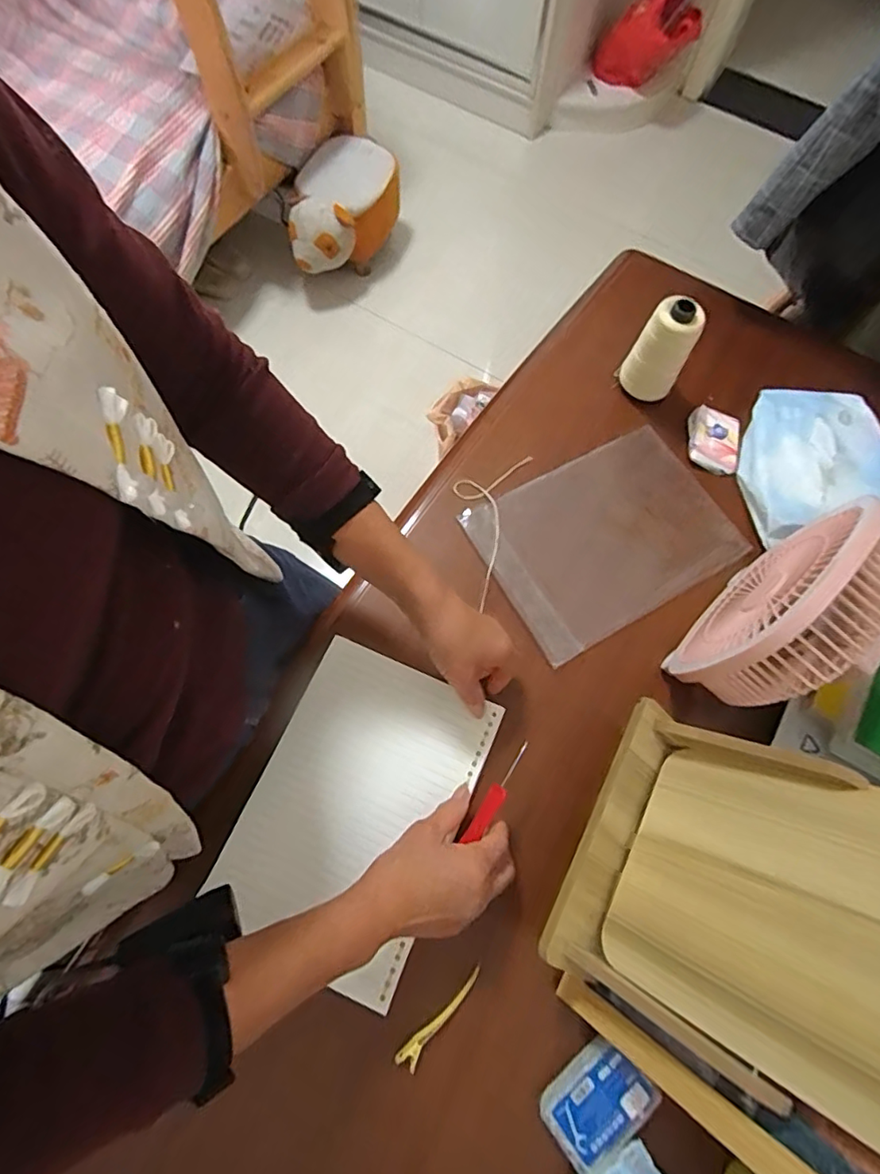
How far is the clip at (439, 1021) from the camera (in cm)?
43.2
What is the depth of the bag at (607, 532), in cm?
58.7
